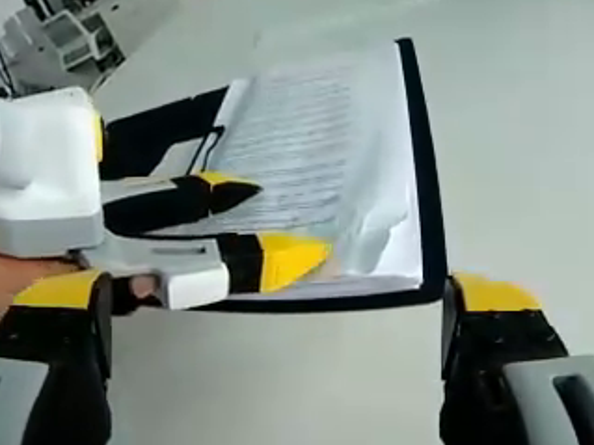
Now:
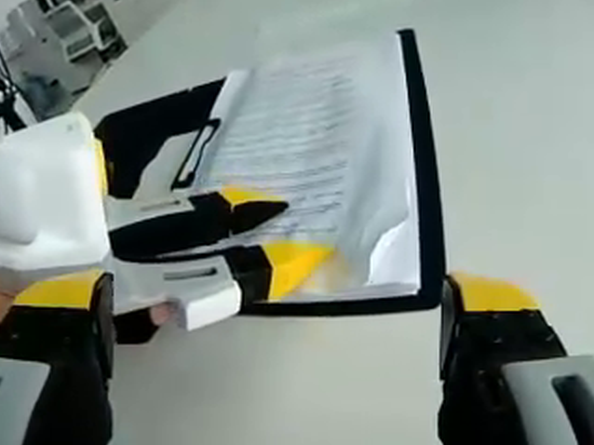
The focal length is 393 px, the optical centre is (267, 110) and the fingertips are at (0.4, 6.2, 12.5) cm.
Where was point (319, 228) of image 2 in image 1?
[317, 221]
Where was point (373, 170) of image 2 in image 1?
[371, 169]
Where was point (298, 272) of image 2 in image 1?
[295, 262]
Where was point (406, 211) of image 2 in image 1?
[406, 209]
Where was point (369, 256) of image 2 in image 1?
[368, 249]
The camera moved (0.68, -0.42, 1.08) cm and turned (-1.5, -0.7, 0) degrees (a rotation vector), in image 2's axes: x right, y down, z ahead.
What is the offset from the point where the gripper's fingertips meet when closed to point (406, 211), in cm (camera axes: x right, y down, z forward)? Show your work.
In image 1: (406, 209)
Lens distortion: small
Without the rotation = (406, 209) rotated by (1.5, 0.7, 0) degrees = (411, 199)
Parallax in y = 199 - 211 = -12 px
Pixels from centre = 199 - 110 = 89 px
Depth = (focal length * move down - pixels from centre * move ahead) / parallax = (393 * (-0.42) - 89 * 1.08) / (-12) = (-165.06 - 96.12) / (-12) = -261.18 / (-12) = 21.8 cm
Right of the camera: about 8.3 cm
Down from the camera: about 6.0 cm
From the fingertips = (right, down, depth) - fingertips = (8.3, 6.0, 21.8) - (0.4, 6.2, 12.5) = (7.9, -0.2, 9.3) cm
If I closed now, would that point be between the fingertips? no
